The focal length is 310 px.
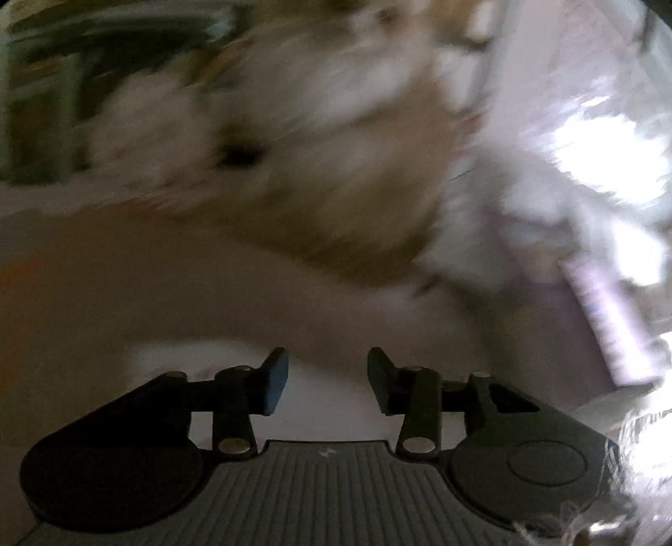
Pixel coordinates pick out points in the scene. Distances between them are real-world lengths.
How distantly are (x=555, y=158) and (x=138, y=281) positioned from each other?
1.303 metres

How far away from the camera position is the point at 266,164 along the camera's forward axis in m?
0.326

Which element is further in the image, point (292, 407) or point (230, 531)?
point (292, 407)

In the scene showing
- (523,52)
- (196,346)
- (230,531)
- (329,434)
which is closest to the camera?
(230,531)

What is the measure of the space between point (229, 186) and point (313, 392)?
1.081 feet

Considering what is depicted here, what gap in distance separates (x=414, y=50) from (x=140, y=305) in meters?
0.359

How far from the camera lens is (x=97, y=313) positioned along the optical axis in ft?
0.741

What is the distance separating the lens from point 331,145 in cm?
27.3

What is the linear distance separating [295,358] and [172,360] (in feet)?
0.333

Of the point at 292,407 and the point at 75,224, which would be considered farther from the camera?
the point at 75,224

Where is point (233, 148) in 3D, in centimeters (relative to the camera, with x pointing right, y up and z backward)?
(-15.8, 22.7, -49.5)

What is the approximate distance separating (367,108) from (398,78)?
0.154 feet

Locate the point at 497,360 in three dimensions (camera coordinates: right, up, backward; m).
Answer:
(0.181, -0.085, -0.287)

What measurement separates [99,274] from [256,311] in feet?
0.559

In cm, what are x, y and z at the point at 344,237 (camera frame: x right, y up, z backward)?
(1.9, 4.3, -31.3)

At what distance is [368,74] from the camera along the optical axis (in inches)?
9.49

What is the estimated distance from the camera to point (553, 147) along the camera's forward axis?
2.813 feet

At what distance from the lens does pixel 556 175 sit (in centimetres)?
82.5

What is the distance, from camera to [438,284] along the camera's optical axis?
1.193 feet

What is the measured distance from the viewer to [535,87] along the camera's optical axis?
705 mm

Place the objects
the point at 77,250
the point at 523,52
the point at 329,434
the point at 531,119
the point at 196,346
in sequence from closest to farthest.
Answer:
the point at 329,434, the point at 196,346, the point at 77,250, the point at 523,52, the point at 531,119

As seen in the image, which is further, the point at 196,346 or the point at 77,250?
the point at 77,250

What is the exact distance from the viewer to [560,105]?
74.4cm
